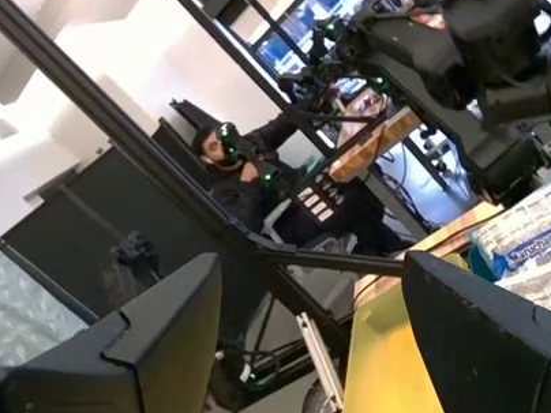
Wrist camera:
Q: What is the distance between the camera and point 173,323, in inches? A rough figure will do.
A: 3 inches
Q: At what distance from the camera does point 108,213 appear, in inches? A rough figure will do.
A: 124 inches
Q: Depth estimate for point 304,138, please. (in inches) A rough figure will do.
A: 89 inches
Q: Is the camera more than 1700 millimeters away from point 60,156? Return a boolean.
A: True
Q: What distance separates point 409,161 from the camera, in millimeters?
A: 2460 millimeters
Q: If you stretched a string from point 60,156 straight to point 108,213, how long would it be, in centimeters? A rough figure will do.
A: 137 centimeters
